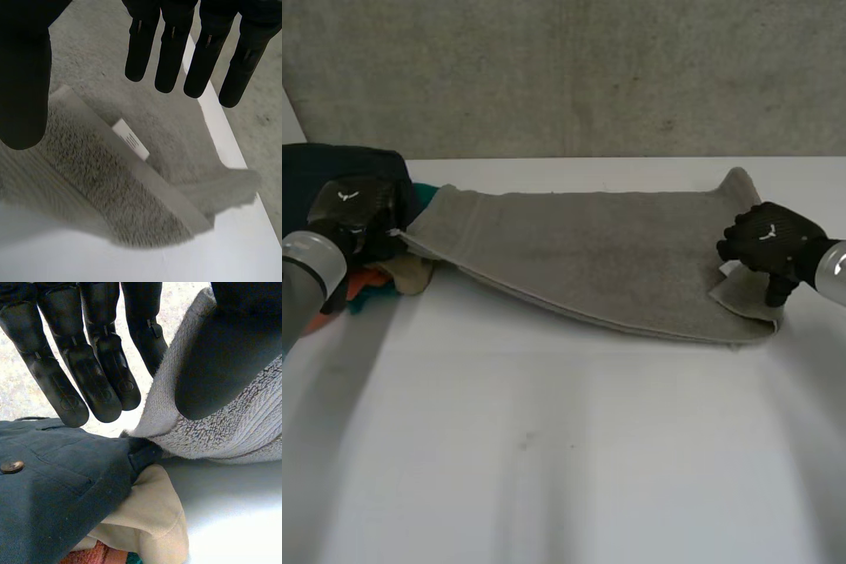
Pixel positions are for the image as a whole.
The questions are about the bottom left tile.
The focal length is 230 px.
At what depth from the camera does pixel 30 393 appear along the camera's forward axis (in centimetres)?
54.2

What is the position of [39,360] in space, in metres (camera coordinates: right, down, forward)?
(-0.051, -0.031, 0.113)

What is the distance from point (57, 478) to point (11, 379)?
46.2 cm

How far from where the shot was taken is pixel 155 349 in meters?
0.139

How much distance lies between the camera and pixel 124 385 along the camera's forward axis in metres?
0.132

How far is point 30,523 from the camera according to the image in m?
0.121

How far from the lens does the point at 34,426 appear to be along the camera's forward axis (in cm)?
28.8

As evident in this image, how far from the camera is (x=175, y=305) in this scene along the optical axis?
606 mm

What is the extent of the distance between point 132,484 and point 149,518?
0.030 m

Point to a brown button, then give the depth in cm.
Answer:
[11,466], 16.8 cm

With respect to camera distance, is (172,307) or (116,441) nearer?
(116,441)

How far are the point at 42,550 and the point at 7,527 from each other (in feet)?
0.074

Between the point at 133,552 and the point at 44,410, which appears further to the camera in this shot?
the point at 44,410

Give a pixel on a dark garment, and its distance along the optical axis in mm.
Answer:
(33, 488), 146 mm

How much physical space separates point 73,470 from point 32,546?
0.200 ft

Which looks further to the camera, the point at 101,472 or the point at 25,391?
the point at 25,391

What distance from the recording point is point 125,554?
0.171 meters

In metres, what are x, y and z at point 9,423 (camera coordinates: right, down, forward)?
(-0.174, 0.000, 0.298)

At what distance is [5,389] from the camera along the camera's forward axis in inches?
20.75

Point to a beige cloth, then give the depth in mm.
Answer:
(151, 516), 160 mm
